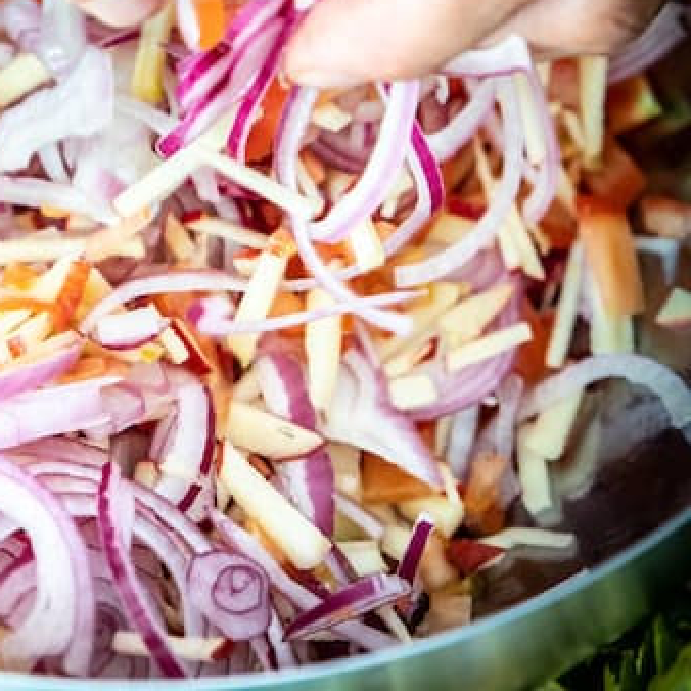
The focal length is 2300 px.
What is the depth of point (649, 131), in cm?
44.4
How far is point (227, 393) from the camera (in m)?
0.408
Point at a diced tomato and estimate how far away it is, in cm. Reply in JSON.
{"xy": [610, 256], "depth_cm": 42.0}
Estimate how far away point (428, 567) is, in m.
0.397
